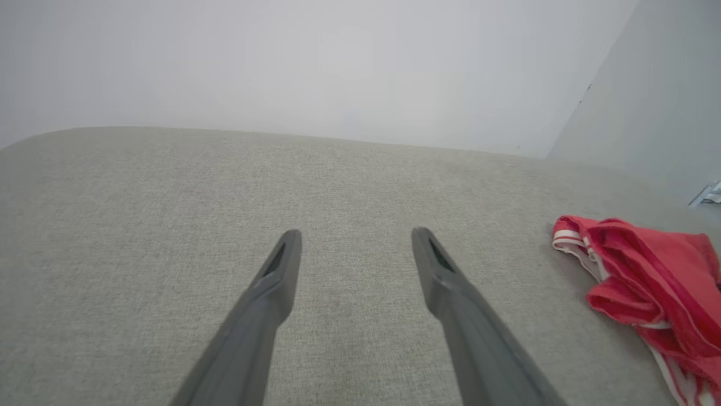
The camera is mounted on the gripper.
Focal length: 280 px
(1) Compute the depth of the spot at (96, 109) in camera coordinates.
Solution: 482 mm.
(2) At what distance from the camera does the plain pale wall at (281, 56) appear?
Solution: 498 mm.
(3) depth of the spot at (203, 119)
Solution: 532 mm.
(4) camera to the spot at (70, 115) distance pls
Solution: 478 mm.
